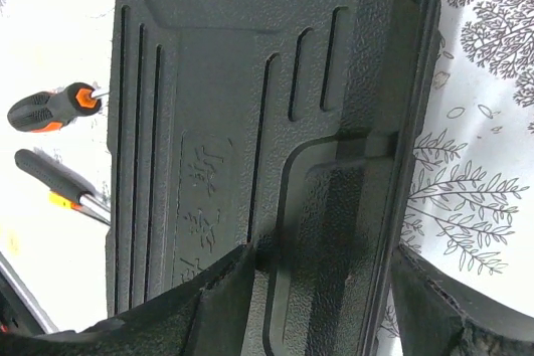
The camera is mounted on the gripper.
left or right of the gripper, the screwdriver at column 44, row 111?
left

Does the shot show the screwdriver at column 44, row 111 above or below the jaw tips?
above

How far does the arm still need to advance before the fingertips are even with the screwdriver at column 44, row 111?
roughly 6.4 inches

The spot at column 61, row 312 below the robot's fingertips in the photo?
yes

